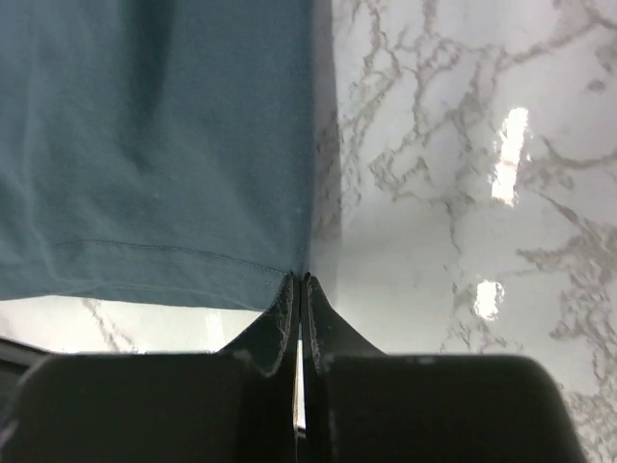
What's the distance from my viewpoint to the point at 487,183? From the lens, the point at 487,183 is about 5.0 inches away.
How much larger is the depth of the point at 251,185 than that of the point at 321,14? With the point at 321,14 set to zero depth, the point at 251,185 sits at 0.9 inches.
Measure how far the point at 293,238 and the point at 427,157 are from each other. The point at 293,238 and the point at 427,157 are 2.3 inches apart.
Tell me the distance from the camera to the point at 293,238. From the look of it, the point at 293,238 is 5.9 inches from the camera.
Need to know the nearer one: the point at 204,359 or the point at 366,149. Of the point at 204,359 and the point at 366,149, the camera is closer to the point at 204,359.
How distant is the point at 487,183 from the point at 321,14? The actual distance between the point at 321,14 and the point at 487,183 is close to 3.1 inches.
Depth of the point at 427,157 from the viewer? The point at 427,157 is at a depth of 5.1 inches.
